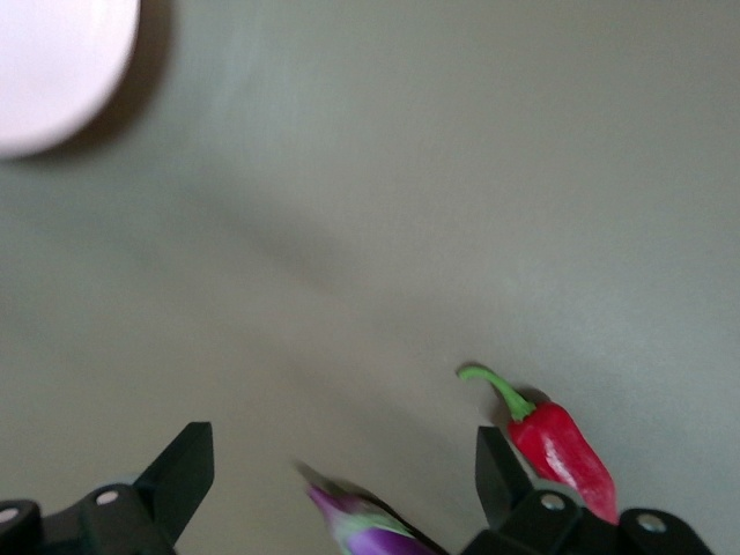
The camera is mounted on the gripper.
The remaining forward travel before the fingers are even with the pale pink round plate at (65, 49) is 0.137 meters.
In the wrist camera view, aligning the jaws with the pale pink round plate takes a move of 0.187 meters left and 0.200 meters up.
